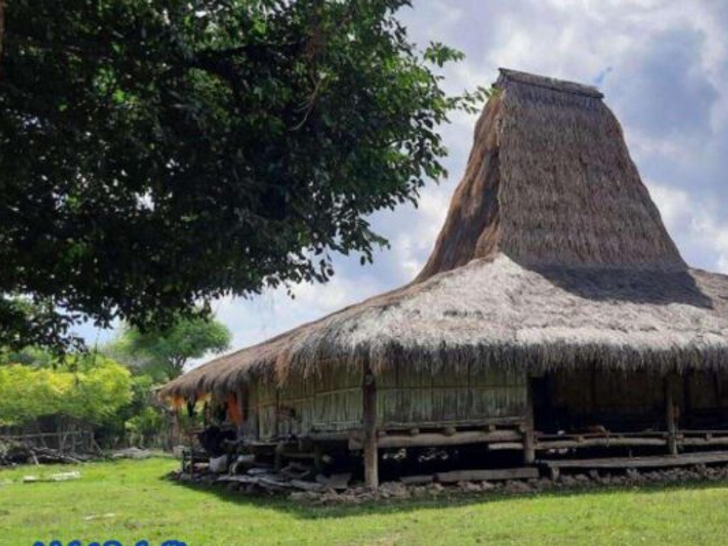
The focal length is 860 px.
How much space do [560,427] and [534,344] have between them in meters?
3.63

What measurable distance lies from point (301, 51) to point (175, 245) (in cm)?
174

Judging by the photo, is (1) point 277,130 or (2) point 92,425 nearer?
(1) point 277,130

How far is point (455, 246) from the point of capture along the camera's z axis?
18918 mm

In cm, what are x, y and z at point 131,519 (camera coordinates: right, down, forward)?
(-312, 332, 1171)

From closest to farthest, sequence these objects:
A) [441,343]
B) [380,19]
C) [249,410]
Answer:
1. [380,19]
2. [441,343]
3. [249,410]

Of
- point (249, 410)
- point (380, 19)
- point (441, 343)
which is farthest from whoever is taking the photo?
point (249, 410)

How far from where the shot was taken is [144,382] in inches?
1635

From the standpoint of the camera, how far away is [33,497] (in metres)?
16.7

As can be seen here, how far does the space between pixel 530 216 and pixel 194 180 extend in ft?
40.8

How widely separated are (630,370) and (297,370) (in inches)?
240

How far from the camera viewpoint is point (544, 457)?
1544 cm

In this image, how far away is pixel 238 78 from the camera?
21.2 ft

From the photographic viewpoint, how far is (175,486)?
729 inches

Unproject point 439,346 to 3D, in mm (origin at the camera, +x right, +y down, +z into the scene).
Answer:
(1098, 1067, 12528)

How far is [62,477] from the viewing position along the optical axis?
22.6m

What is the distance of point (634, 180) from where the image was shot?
1999cm

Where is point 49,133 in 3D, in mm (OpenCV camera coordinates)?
(-2214, -988, 6165)

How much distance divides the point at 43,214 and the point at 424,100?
10.1ft

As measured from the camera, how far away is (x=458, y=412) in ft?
45.1

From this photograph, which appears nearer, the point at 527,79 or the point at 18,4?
the point at 18,4

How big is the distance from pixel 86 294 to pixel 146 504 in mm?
7680

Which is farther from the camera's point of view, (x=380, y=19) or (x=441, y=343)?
(x=441, y=343)
